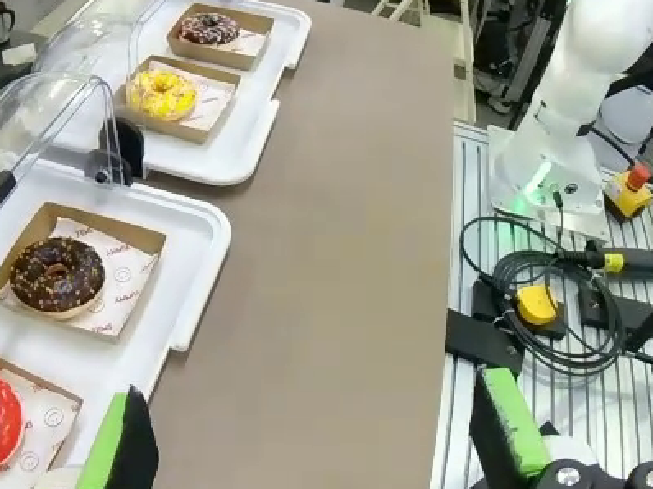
Checking: how far is the spot at pixel (59, 13) from my camera right now? (in inches) Just the number.
88.4
need distance the spot at pixel (95, 417) to the spot at pixel (58, 351)
(in inches) Just the number.
3.1
Looking at this photo, what's the depth of the spot at pixel (621, 133)? (in inches) Just the number.
86.7
Tell me how much more distant the spot at pixel (499, 284) is than the spot at pixel (95, 417). (in inches) Just the number.
15.0
